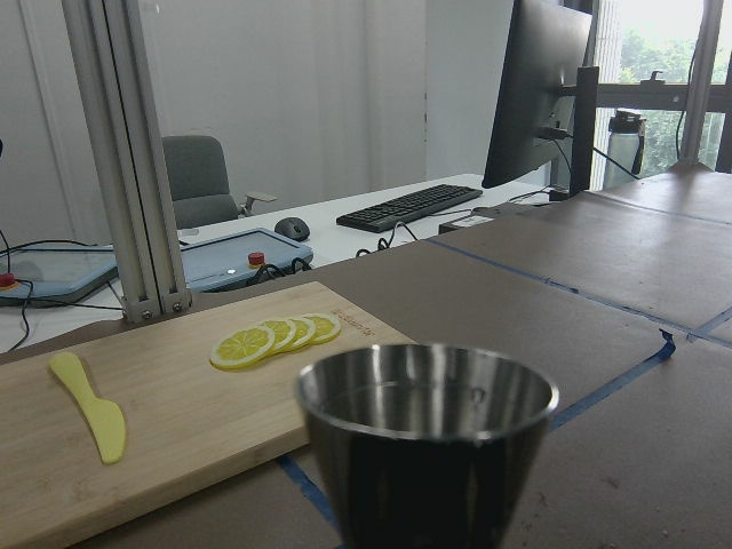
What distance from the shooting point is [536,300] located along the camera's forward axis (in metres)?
0.59

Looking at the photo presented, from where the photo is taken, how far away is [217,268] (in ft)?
3.12

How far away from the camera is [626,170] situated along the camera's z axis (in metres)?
1.22

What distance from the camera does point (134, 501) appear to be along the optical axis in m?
0.32

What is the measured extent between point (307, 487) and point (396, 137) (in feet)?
7.59

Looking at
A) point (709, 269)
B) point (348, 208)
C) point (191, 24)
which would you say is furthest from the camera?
point (191, 24)

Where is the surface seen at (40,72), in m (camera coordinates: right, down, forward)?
(-1.251, -0.786, 2.029)

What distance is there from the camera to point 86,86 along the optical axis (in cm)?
48.2

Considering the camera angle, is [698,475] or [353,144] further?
[353,144]

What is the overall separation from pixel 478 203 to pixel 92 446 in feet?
3.94

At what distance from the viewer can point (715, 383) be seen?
0.43m

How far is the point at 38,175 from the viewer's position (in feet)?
6.95

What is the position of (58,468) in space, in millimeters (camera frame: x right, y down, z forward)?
(-198, 123, 341)

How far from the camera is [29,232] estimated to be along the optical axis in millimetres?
2149

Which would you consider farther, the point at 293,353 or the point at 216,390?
the point at 293,353

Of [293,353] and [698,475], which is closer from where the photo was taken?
[698,475]

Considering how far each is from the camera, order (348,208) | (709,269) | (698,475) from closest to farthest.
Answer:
(698,475) < (709,269) < (348,208)

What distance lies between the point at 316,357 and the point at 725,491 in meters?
0.30

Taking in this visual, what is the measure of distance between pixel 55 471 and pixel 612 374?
16.69 inches

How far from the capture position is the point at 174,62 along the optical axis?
2314 millimetres

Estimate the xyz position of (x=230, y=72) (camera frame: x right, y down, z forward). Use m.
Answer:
(-0.634, -0.954, 2.475)

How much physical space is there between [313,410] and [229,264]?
0.79 meters

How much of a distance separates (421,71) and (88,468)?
2.24 metres
